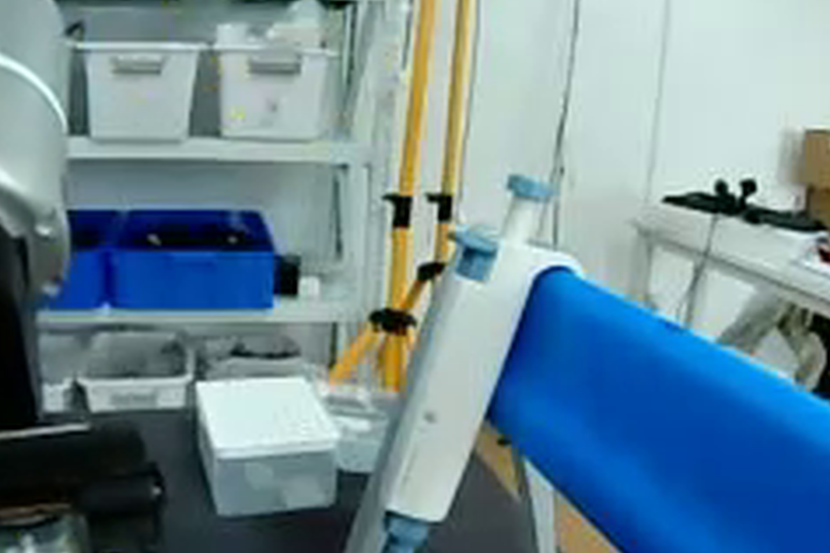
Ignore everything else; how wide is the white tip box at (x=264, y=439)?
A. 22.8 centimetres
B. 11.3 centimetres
B.

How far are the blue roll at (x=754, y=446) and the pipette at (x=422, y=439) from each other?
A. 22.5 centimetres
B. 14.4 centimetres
B.

